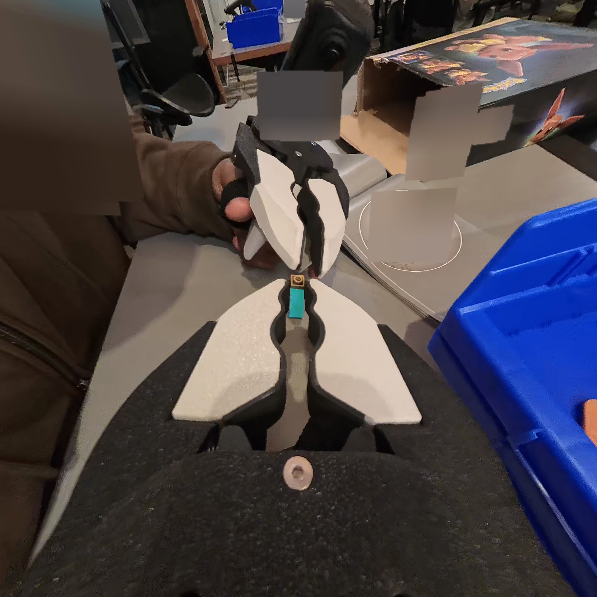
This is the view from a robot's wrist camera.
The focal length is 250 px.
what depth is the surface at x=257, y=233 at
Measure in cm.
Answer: The surface at x=257, y=233 sits about 16.9 centimeters away.
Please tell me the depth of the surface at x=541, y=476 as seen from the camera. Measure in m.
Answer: 0.109 meters.
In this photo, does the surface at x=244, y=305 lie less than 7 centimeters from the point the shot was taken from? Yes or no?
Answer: No
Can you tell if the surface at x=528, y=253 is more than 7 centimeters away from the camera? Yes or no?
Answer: Yes
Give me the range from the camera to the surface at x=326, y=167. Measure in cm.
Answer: I'd say 20.4 centimeters.
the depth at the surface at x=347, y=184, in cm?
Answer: It's about 31.7 centimeters away.
